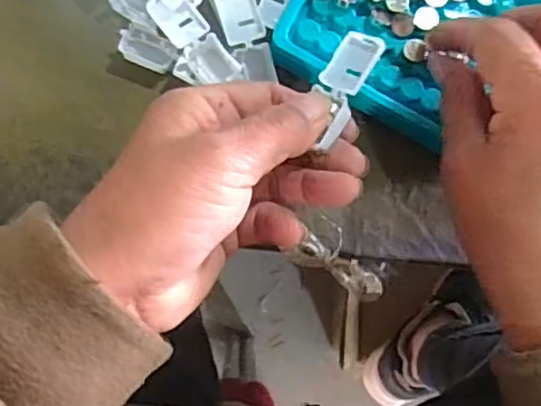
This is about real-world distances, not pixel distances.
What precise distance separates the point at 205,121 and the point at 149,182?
0.043 meters

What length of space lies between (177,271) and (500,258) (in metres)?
0.126

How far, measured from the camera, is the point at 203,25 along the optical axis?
31.3cm

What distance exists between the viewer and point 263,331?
3.241 feet

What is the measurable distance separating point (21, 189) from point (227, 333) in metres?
0.675

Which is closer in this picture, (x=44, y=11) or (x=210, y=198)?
(x=210, y=198)

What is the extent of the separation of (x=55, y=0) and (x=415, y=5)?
0.177 metres

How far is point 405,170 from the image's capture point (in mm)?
326

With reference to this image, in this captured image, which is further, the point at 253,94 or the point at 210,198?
the point at 253,94

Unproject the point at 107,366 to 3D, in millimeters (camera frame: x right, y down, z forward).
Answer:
(-57, 57, 223)

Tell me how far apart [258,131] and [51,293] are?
9.4 centimetres

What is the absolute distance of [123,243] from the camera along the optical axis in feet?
0.712

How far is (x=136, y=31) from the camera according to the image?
315mm

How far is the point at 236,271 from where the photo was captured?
3.302 feet

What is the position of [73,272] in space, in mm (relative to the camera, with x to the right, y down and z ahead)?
(-65, 23, 210)

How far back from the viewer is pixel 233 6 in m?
0.312

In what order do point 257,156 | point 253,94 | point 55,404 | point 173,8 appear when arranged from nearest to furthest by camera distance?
point 55,404, point 257,156, point 253,94, point 173,8

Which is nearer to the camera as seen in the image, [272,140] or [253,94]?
[272,140]

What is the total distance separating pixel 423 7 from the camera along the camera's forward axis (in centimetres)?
30.9

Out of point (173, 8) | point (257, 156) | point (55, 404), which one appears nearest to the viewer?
point (55, 404)

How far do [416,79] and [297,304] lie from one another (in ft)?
2.342

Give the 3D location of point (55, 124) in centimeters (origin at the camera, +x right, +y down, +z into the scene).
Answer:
(-10.4, -3.8, 31.2)

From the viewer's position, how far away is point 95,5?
324 millimetres
